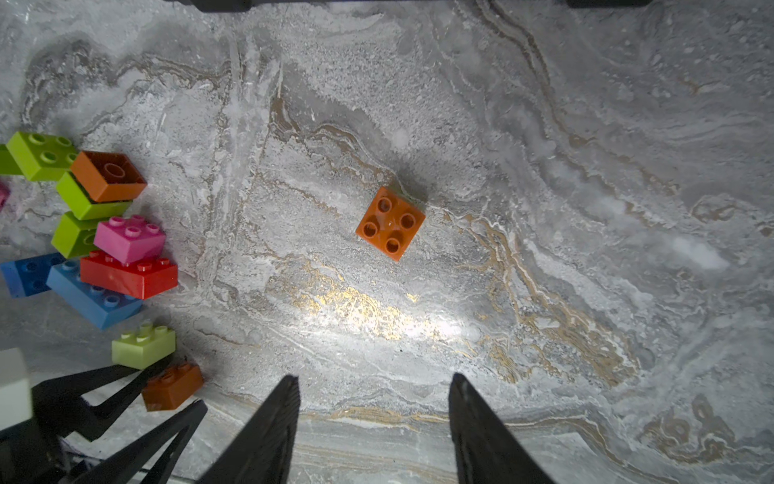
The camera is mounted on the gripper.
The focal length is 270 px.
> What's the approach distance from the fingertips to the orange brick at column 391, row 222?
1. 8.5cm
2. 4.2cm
1.
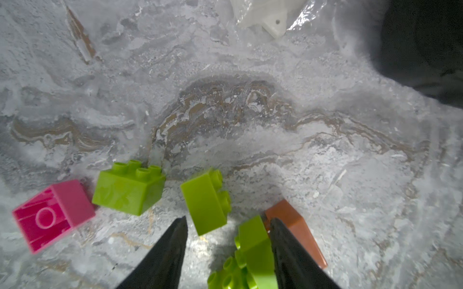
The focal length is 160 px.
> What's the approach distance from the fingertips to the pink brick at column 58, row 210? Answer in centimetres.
1.8cm
